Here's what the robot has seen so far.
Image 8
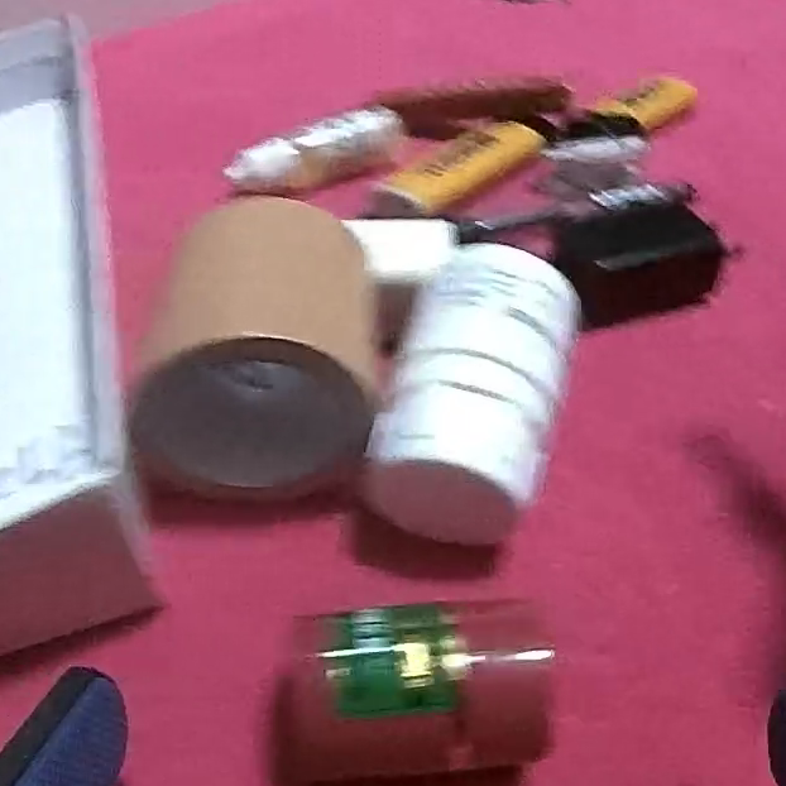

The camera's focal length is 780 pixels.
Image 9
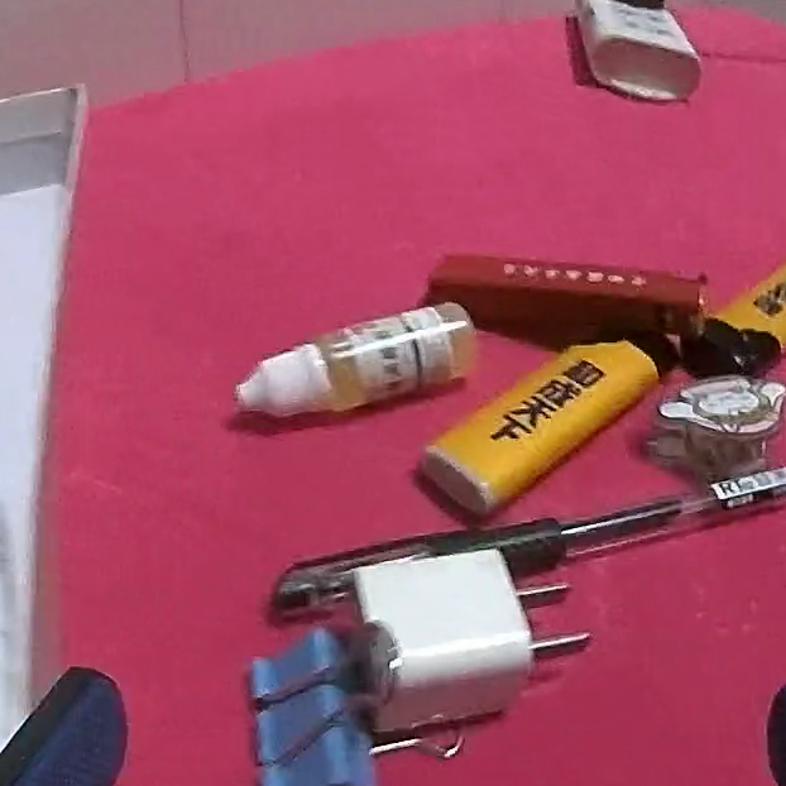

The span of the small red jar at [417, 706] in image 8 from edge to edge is 2.8 centimeters.
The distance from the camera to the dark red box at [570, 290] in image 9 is 20.8 centimeters.
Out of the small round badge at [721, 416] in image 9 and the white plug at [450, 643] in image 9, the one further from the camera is the small round badge.
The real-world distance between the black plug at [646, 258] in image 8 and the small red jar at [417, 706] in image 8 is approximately 13.6 centimeters.
